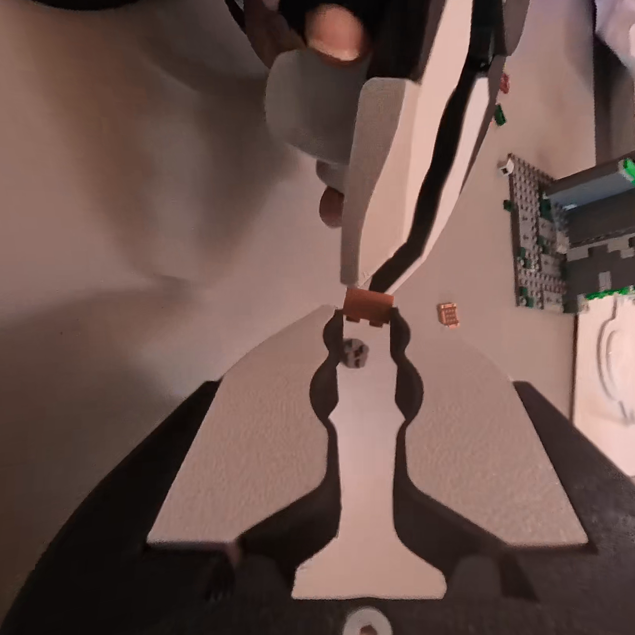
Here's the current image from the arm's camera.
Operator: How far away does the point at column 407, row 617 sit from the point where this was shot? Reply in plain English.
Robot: The camera is 4.8 centimetres from the point at column 407, row 617.
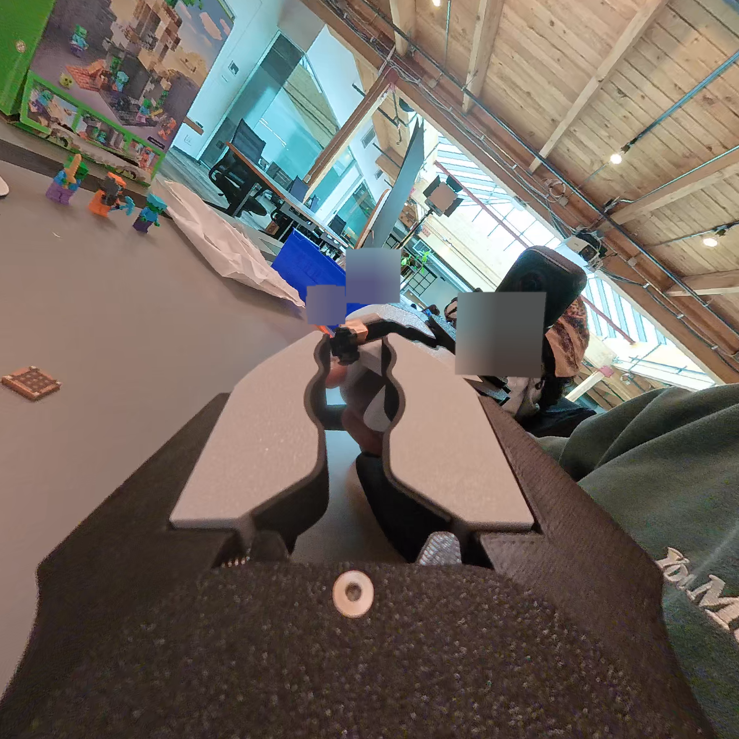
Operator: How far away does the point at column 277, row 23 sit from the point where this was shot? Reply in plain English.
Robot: The camera is 468.7 centimetres from the point at column 277, row 23.
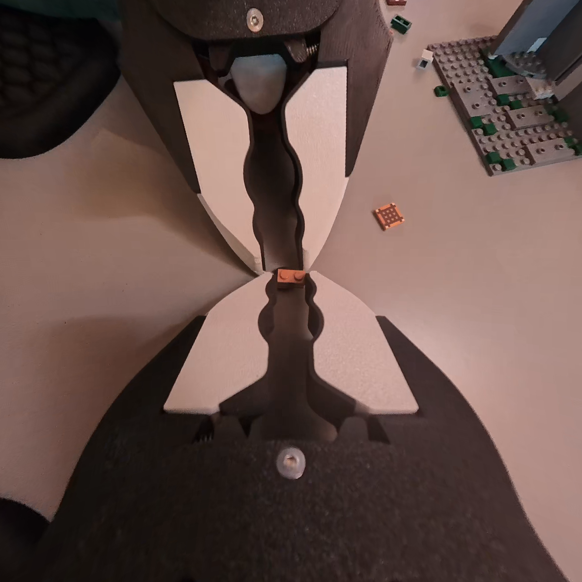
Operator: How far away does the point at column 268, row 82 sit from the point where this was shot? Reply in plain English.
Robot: The camera is 11.6 centimetres from the point at column 268, row 82.
